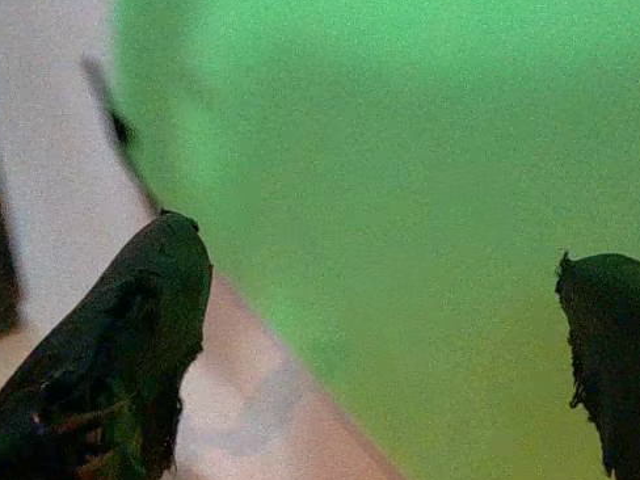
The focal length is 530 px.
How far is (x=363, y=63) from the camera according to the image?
181 mm

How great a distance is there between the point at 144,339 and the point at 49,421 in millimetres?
15

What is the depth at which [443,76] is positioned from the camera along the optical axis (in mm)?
165

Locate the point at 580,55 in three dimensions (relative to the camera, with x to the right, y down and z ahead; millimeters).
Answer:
(69, -48, 134)

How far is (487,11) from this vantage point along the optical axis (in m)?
0.148

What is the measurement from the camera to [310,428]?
12.32 inches

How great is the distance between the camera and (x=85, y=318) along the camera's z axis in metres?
0.068

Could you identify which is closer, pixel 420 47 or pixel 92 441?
pixel 92 441

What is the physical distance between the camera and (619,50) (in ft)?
0.417

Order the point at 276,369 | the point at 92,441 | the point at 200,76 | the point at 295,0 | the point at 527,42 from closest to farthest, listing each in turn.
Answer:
1. the point at 92,441
2. the point at 527,42
3. the point at 295,0
4. the point at 200,76
5. the point at 276,369

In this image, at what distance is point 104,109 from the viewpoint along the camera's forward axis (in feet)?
1.106

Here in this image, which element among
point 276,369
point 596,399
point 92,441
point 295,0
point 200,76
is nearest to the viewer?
point 92,441

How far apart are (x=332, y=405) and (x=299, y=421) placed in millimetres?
44

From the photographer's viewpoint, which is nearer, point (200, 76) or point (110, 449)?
point (110, 449)

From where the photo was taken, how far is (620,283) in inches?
3.22

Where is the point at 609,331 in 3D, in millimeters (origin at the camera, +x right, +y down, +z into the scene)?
(45, 14, 81)

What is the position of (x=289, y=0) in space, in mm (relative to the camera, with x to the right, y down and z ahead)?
(-11, -88, 193)

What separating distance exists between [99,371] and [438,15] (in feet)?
0.465

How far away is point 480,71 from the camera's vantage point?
15.6 cm

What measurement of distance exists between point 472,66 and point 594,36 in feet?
0.119

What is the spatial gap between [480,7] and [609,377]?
11.2 cm

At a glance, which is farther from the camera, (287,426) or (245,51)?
(287,426)
